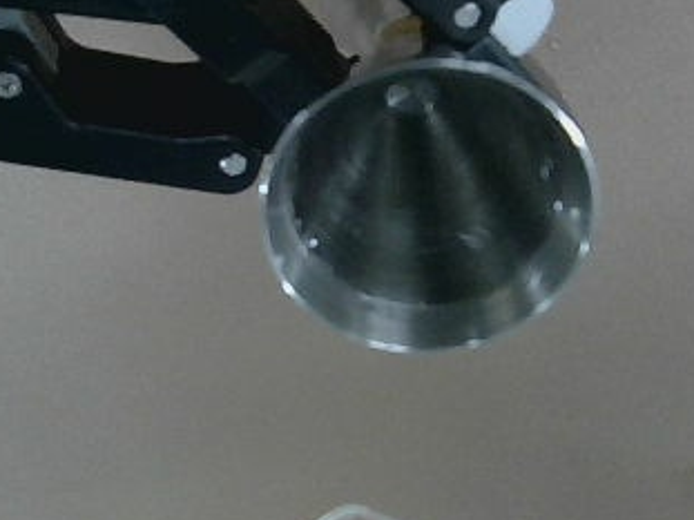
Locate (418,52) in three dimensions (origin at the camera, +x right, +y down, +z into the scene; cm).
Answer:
(1.1, -3.4, 16.7)

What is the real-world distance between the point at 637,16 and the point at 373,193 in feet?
0.711

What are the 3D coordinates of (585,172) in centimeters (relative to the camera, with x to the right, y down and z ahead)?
(3.1, -1.1, 13.8)

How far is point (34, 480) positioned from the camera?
0.457 meters

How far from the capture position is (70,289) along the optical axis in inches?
16.04

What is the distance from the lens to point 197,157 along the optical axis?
18.1cm

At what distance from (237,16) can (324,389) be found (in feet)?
0.915

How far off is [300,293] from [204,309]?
10.24 inches

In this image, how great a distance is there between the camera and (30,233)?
39.6cm

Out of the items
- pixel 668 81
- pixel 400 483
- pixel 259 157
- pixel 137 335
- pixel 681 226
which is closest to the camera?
pixel 259 157

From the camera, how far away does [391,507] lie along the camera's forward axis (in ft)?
1.482

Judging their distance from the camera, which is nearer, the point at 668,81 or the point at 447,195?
the point at 447,195

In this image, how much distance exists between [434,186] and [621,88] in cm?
21.7

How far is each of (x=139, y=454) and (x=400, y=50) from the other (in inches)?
12.49

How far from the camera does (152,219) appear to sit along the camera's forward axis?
39.0cm

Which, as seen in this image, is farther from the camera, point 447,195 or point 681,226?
point 681,226

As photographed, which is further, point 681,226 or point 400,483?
point 400,483

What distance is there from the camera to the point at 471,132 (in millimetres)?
158

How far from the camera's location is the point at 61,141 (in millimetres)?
173

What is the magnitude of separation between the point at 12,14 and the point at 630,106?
0.248 metres

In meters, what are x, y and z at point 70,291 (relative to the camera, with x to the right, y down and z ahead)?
(-0.111, 0.013, 0.408)

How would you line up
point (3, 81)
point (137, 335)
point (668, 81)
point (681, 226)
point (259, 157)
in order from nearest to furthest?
point (3, 81) → point (259, 157) → point (668, 81) → point (681, 226) → point (137, 335)

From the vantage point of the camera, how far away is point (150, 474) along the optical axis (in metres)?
0.451
